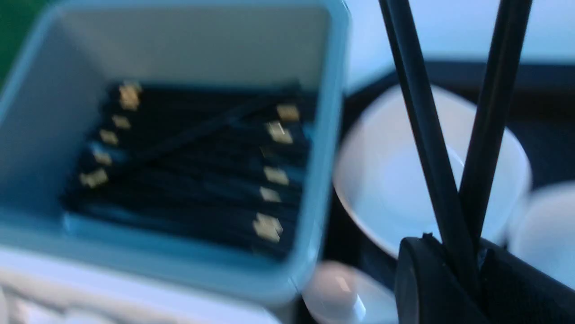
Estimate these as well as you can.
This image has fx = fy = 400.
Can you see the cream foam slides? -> No
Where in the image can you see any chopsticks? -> (427, 135)
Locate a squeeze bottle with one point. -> Not in view
